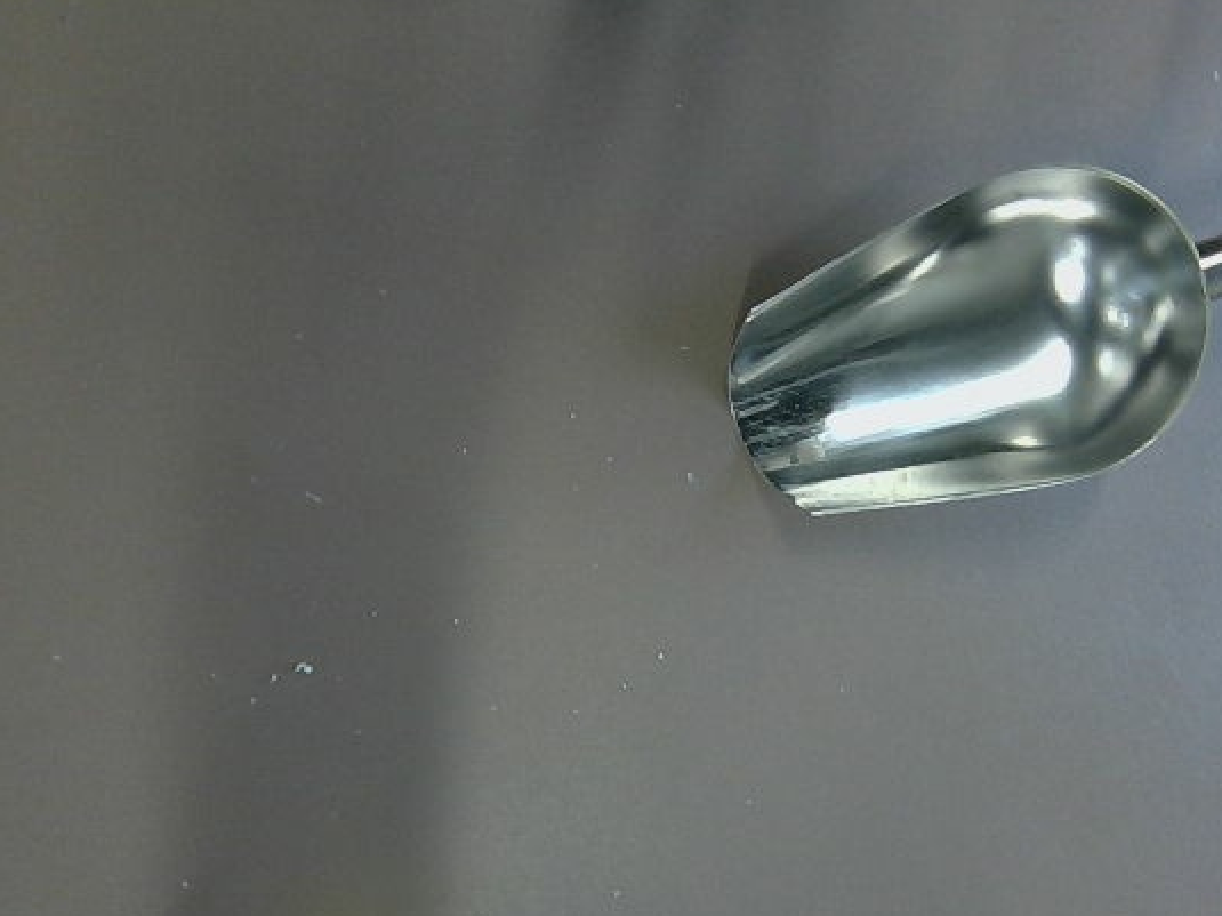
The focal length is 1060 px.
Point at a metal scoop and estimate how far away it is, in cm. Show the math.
Pixel: (976, 343)
Edge pixels: (1041, 171), (1157, 431)
Apparent span = √((1157 − 1041)² + (431 − 171)²) = 285 px
Physical span ≈ 8.9 cm
Depth = focal length × physical span / apparent span = 1060 × 8.9 / 285 = 33.1 cm
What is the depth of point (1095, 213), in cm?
32.4
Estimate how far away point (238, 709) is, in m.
0.352
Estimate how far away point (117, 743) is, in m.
0.350
